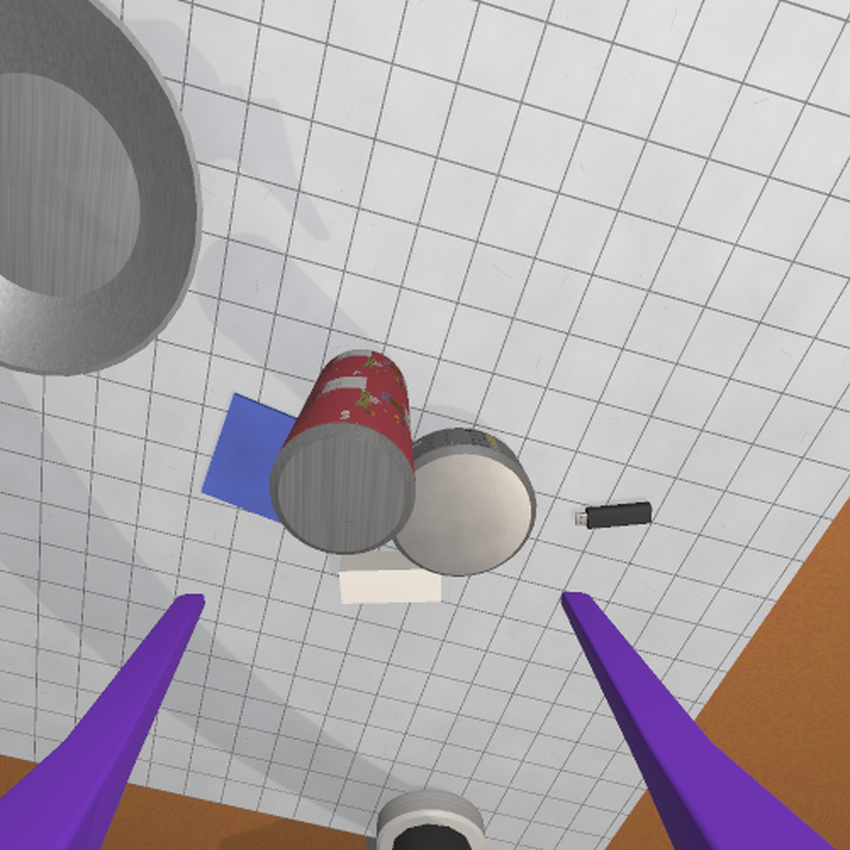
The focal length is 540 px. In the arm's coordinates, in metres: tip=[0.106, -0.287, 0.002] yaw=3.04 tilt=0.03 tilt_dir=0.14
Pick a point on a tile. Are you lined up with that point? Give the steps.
Tile: at (248, 455)
Where the gripper would land: (384, 503)
Gap right in the image ≈ -0.085 m
Gap up in the image ≈ -0.036 m, after correcting for the viewing angle (in raw pixels, the point is above the landing spot)
Image right, in the arm's axes = (cos(yaw), sin(yaw)) = (cos(3.04), sin(3.04)) = (-0.995, 0.101)
Image up, in the arm's axes = (-sin(yaw), cos(yaw)) = (-0.101, -0.995)
Move = gap right × image right + gap up × image up = -0.085 × (-0.995, 0.101) + (-0.036) × (-0.101, -0.995) = (0.088, 0.027) m
New position = tip + move = (0.106, -0.287) + (0.088, 0.027) = (0.194, -0.260) m
Distance to move = √(0.088² + 0.027²) = 0.092 m
Lined up (within 0.02 m)? 0.092 ≥ 0.02, so no
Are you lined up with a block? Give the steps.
Block: at (385, 579)
Where the gripper would land: (384, 503)
Gap right in the image ≈ -0.002 m
Gap up in the image ≈ -0.112 m
Image right, in the arm's axes = (cos(yaw), sin(yaw)) = (cos(3.04), sin(3.04)) = (-0.995, 0.101)
Image up, in the arm's axes = (-sin(yaw), cos(yaw)) = (-0.101, -0.995)
Move = gap right × image right + gap up × image up = -0.002 × (-0.995, 0.101) + (-0.112) × (-0.101, -0.995) = (0.013, 0.111) m
New position = tip + move = (0.106, -0.287) + (0.013, 0.111) = (0.119, -0.176) m
Distance to move = √(0.013² + 0.111²) = 0.112 m
Lined up (within 0.02 m)? 0.112 ≥ 0.02, so no
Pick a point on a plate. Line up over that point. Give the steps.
Plate: at (14, 175)
Where the gripper would land: (384, 503)
Gap right in the image ≈ -0.190 m
Gap up in the image ≈ 0.118 m
Image right, in the arm's axes = (cos(yaw), sin(yaw)) = (cos(3.04), sin(3.04)) = (-0.995, 0.101)
Image up, in the arm's axes = (-sin(yaw), cos(yaw)) = (-0.101, -0.995)
Move = gap right × image right + gap up × image up = -0.190 × (-0.995, 0.101) + 0.118 × (-0.101, -0.995) = (0.177, -0.137) m
New position = tip + move = (0.106, -0.287) + (0.177, -0.137) = (0.283, -0.424) m
Distance to move = √(0.177² + (-0.137)²) = 0.224 m
Already lined up (within 0.02 m)? 0.224 ≥ 0.02, so no
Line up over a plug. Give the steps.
Plug: at (615, 514)
Where the gripper would land: (384, 503)
Gap right in the image ≈ 0.137 m
Gap up in the image ≈ -0.072 m
Image right, in the arm's axes = (cos(yaw), sin(yaw)) = (cos(3.04), sin(3.04)) = (-0.995, 0.101)
Image up, in the arm's axes = (-sin(yaw), cos(yaw)) = (-0.101, -0.995)
Move = gap right × image right + gap up × image up = 0.137 × (-0.995, 0.101) + (-0.072) × (-0.101, -0.995) = (-0.129, 0.085) m
New position = tip + move = (0.106, -0.287) + (-0.129, 0.085) = (-0.023, -0.202) m
Distance to move = √((-0.129)² + 0.085²) = 0.154 m
Already lined up (within 0.02 m)? 0.154 ≥ 0.02, so no
